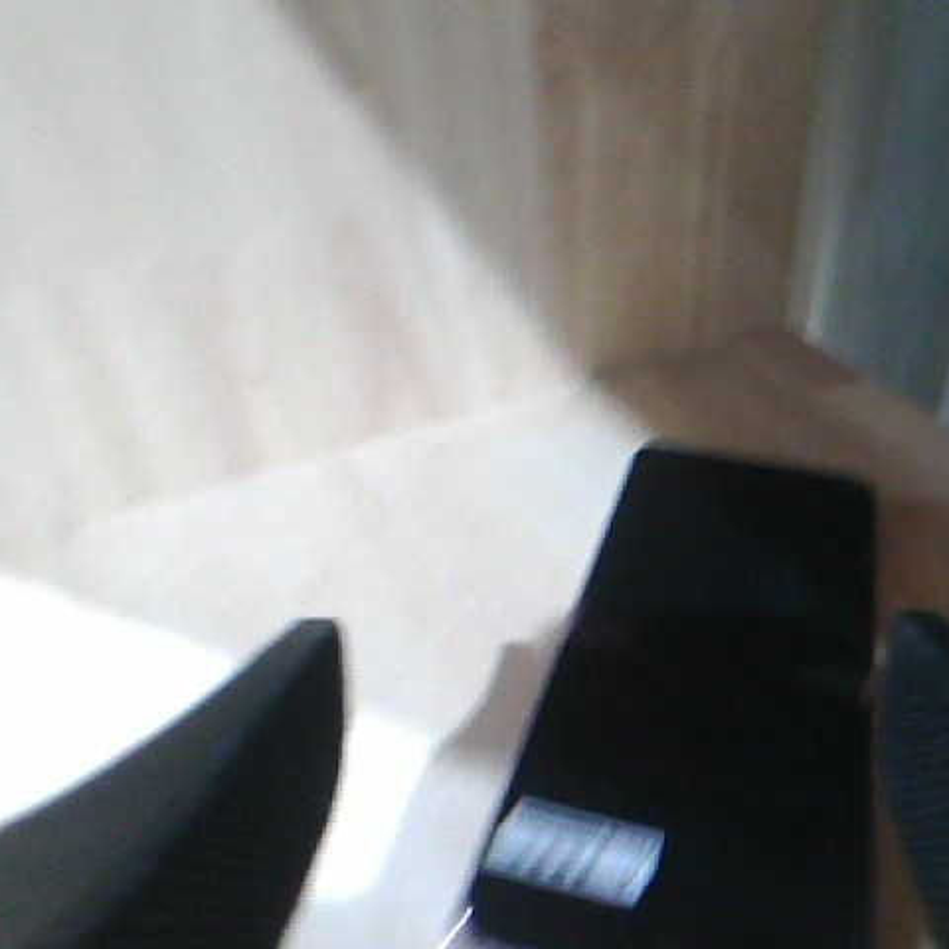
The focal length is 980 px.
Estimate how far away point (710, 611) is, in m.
0.27
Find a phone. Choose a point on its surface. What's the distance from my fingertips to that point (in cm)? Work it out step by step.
Where the fingertips would meet: at (616, 687), depth ≈ 12.0 cm
Phone: at (685, 809), depth ≈ 21.2 cm
Forward = object depth − fingertip depth = 21.2 − 12.0 = 9.2 cm
Right of the fingertips ≈ 1.5 cm
Down from the fingertips ≈ 4.9 cm
Distance = √(forward² + right² + down²) = √(9.2² + 1.5² + 4.9²) = 10.5 cm
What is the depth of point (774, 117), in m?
0.35
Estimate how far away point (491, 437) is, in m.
0.34
